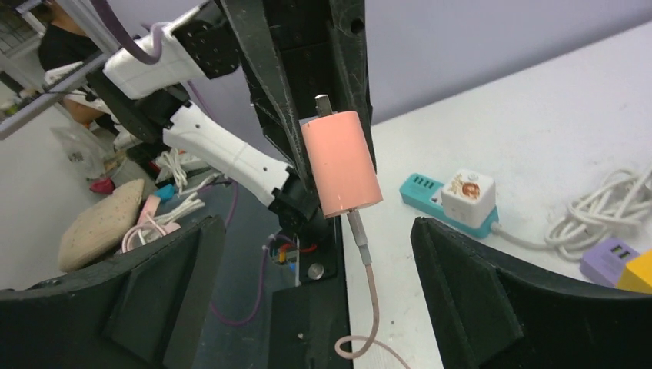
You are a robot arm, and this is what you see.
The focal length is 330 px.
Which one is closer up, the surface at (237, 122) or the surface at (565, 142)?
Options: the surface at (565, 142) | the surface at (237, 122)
the surface at (565, 142)

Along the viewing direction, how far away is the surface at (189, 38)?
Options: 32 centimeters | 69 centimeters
32 centimeters

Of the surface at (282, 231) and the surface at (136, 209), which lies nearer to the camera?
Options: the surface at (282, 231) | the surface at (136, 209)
the surface at (282, 231)

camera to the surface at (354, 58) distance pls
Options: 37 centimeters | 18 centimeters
18 centimeters

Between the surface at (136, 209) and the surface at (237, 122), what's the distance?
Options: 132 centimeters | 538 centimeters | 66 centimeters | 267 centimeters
66 centimeters

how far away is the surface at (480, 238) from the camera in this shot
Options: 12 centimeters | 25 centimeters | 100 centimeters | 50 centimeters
50 centimeters

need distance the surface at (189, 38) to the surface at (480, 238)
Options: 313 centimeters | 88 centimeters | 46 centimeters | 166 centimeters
46 centimeters

